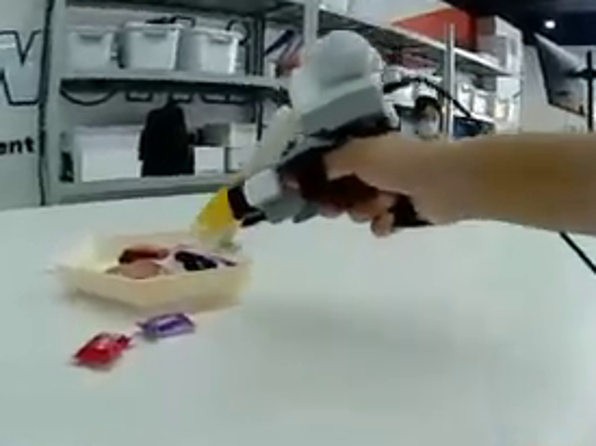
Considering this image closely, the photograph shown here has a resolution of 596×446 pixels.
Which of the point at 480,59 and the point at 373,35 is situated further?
the point at 480,59

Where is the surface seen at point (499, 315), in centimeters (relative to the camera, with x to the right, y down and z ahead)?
(19.6, 8.7, 40.8)

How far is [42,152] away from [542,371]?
2.665 m

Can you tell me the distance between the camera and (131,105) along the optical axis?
2.657 metres

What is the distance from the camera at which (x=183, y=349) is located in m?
0.321

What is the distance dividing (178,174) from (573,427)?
97.50 inches

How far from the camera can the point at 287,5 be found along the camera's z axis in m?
2.709

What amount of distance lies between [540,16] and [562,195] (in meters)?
5.927

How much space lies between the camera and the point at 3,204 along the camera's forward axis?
224.5 cm

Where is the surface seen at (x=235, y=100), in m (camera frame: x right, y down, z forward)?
(-0.420, -0.830, 2.997)

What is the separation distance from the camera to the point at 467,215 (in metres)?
0.299

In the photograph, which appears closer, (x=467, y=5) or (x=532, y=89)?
(x=467, y=5)

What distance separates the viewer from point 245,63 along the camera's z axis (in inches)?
119.52

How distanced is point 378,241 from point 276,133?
37.8cm

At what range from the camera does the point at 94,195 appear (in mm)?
2310

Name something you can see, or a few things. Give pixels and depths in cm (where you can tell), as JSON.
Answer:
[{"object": "smooth white tabletop", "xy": [324, 386], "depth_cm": 27.9}, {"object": "shallow pale tray", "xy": [154, 273]}]

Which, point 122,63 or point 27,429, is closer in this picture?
point 27,429

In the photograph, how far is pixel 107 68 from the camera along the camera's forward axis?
2067 mm
